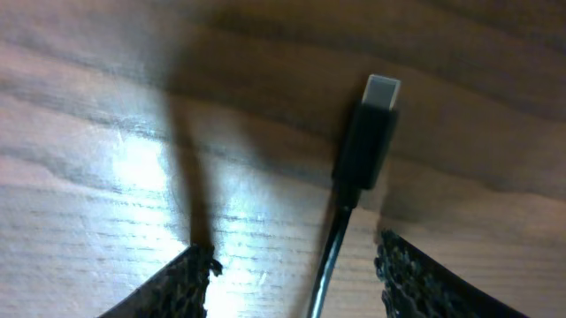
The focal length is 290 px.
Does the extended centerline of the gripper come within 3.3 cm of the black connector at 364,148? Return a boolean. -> False
